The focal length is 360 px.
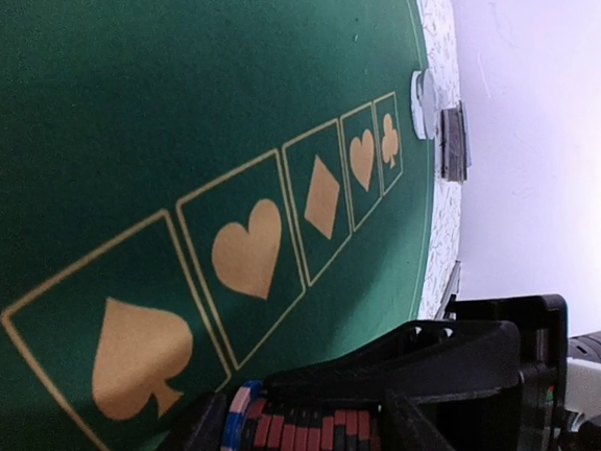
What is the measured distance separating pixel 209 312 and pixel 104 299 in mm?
32

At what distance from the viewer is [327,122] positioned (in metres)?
0.137

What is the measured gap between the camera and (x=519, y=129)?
568 millimetres

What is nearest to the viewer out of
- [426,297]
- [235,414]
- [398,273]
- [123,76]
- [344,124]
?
[123,76]

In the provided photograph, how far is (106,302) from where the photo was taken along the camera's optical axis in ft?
0.209

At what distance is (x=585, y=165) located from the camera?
515 mm

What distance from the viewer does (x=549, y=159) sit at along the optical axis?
0.553 metres

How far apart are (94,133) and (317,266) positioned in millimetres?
99

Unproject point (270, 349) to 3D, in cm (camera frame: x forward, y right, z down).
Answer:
(11.6, -1.0, 4.2)

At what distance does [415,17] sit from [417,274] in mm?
227

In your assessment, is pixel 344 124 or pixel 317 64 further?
pixel 344 124

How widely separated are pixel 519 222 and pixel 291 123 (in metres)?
0.667

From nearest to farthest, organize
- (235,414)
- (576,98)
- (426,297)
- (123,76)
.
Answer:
(123,76)
(235,414)
(426,297)
(576,98)

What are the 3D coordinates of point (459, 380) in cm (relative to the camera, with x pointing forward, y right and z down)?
(9.0, 4.6, 4.5)

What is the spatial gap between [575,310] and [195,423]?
0.821m

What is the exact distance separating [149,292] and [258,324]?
44 millimetres

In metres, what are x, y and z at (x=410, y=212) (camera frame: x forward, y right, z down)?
(0.263, 0.084, -0.010)

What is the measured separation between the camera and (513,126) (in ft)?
1.876

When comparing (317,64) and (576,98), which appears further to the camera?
(576,98)

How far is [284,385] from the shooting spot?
0.316 feet

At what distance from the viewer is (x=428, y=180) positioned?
0.313 m

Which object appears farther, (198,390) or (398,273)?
(398,273)

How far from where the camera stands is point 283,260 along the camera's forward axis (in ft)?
0.387
